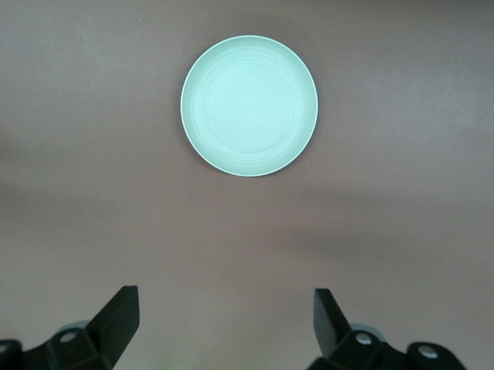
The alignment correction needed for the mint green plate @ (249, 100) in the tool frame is 2 cm right and 16 cm up.
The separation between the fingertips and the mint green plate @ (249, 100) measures 40 cm.
